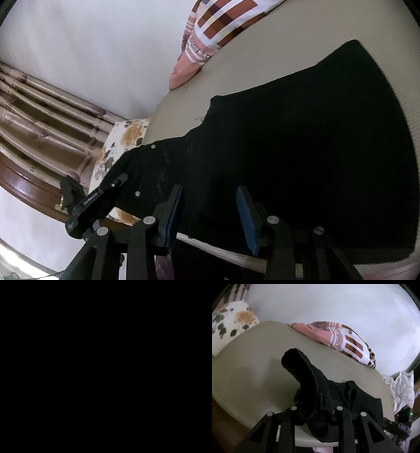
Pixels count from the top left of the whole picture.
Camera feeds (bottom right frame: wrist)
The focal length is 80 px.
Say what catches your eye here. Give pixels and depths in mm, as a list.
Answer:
- bed [250, 368]: 194 mm
- pillow [342, 339]: 432 mm

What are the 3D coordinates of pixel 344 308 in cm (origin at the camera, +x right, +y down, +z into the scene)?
(20.9, -47.0, 42.6)

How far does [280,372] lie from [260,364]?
77 mm

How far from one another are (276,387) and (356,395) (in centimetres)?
27.1

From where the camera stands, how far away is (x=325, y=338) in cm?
42.1

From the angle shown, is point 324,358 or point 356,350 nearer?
point 324,358

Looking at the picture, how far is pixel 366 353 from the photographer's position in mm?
506

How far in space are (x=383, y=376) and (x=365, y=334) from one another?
0.670m

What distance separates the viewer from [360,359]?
0.503 m

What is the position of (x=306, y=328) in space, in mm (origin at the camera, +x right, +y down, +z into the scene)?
(-57, -265, 429)

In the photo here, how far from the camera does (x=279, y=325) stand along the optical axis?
0.430 metres

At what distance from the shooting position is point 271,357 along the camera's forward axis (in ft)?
0.835

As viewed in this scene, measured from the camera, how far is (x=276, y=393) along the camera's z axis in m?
0.191

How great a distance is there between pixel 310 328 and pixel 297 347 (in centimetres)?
17.9

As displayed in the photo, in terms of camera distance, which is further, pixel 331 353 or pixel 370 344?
pixel 370 344

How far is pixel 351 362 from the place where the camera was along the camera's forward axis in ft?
1.523

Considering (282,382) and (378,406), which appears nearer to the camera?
(282,382)

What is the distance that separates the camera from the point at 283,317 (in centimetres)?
51.9
